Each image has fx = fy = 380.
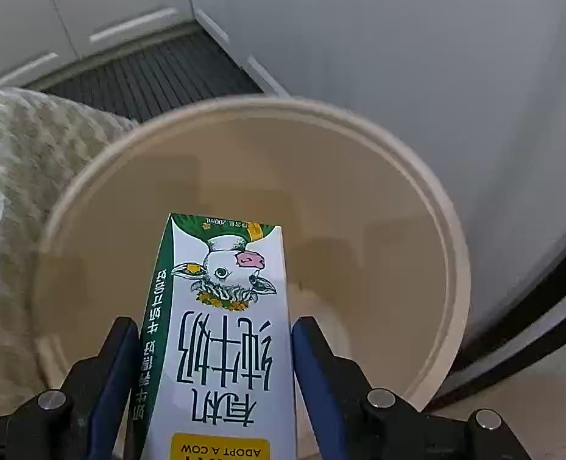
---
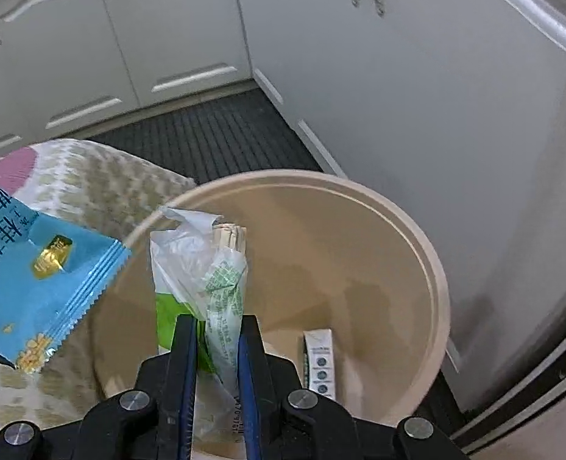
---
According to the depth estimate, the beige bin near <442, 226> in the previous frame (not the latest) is 22 cm from the camera.
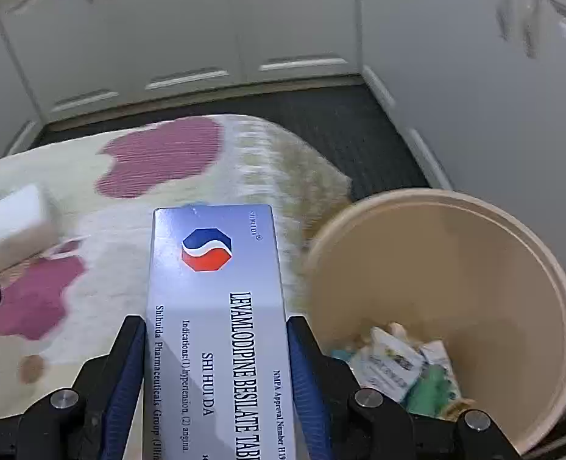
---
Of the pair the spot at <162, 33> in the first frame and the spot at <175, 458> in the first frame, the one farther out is the spot at <162, 33> in the first frame.
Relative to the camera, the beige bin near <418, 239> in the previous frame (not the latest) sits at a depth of 29 cm.
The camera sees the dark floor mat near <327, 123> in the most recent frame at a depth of 126 cm.
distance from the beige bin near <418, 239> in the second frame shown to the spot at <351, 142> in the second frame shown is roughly 50 cm
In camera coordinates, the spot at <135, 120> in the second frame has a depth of 140 cm.
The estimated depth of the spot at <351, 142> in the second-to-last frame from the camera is 76 cm.
